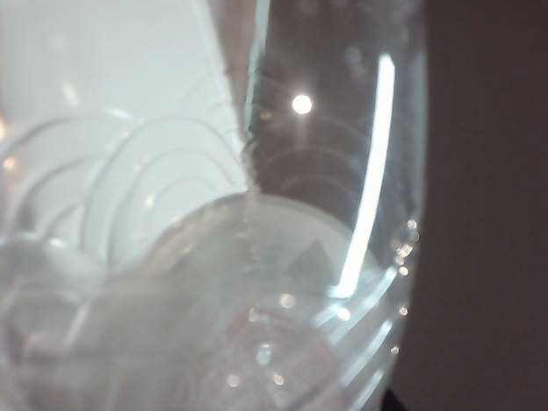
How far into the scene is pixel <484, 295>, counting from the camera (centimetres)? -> 36 centimetres
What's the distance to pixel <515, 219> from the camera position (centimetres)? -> 36 centimetres
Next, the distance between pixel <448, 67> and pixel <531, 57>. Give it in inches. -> 3 inches
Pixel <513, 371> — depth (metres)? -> 0.33 metres
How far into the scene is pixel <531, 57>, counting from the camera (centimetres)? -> 39 centimetres
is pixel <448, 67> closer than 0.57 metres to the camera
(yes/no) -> yes
